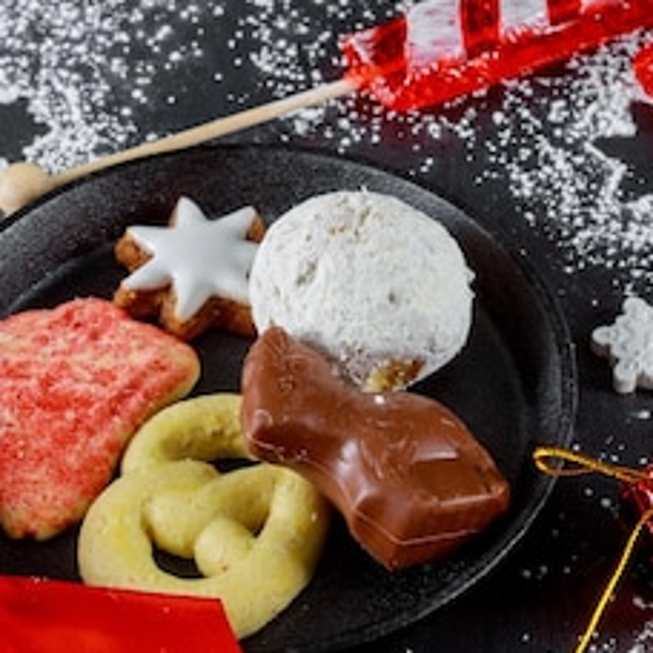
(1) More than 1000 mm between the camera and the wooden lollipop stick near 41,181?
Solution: no
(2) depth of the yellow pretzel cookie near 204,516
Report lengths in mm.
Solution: 582 mm
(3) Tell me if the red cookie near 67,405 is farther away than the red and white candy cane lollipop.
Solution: no
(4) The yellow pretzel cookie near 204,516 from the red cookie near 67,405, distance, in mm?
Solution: 41 mm
